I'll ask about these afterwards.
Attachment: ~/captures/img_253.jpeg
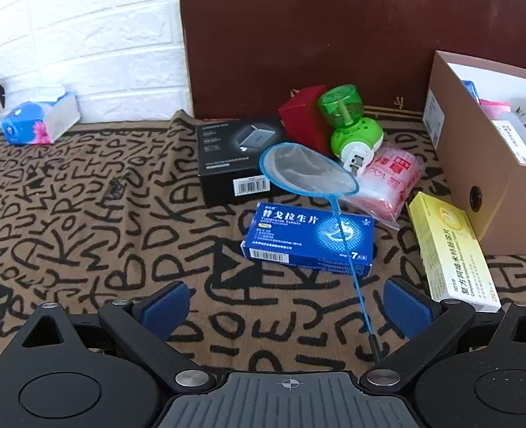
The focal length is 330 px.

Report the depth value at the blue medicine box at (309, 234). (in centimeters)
roughly 28.2 centimeters
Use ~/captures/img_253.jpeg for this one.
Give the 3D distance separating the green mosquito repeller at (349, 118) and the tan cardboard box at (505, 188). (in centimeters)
roughly 17.7 centimeters
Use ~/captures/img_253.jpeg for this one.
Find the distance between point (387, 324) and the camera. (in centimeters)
roughly 23.3 centimeters
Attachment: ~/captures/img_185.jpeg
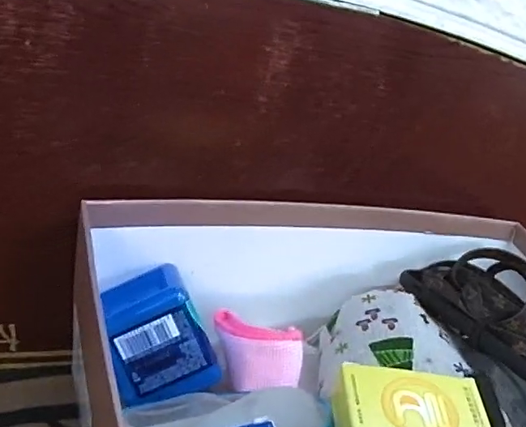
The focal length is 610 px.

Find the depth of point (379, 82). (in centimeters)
roughly 33.9 centimeters
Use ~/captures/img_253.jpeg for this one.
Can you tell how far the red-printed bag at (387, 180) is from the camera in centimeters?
roughly 31.2 centimeters
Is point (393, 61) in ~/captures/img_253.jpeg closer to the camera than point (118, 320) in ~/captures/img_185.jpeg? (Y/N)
N
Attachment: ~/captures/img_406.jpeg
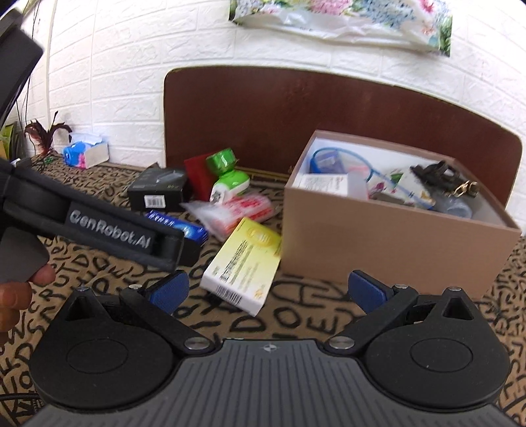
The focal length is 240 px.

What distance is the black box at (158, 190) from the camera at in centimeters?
roughly 36.9 centimeters
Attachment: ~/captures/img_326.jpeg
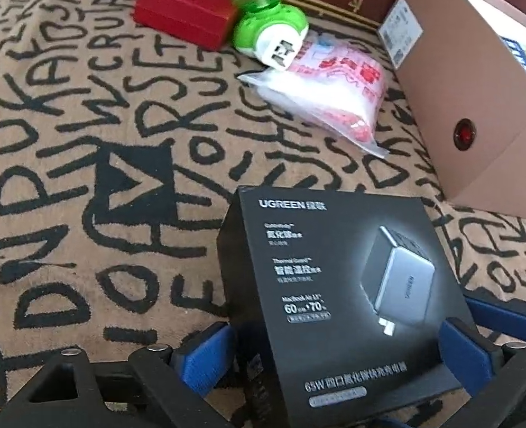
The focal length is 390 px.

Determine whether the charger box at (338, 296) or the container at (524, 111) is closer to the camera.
the charger box
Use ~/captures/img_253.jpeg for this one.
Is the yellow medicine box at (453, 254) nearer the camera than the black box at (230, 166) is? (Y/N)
Y
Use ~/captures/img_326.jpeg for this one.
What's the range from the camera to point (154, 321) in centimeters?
roughly 16.2 centimeters
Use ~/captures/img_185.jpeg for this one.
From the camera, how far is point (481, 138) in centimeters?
roughly 38.4 centimeters
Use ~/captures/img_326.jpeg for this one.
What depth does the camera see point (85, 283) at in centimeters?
roughly 16.3 centimeters
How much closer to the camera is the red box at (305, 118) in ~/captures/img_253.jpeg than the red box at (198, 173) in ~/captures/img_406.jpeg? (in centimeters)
6.8 centimeters
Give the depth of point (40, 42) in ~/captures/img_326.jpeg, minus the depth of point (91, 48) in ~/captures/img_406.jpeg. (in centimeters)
-23.9 centimeters
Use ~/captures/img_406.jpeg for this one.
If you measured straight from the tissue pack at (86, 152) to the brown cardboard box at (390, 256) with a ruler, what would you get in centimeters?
roughly 75.7 centimeters
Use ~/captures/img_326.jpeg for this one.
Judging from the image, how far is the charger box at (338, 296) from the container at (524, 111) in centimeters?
roughly 19.4 centimeters
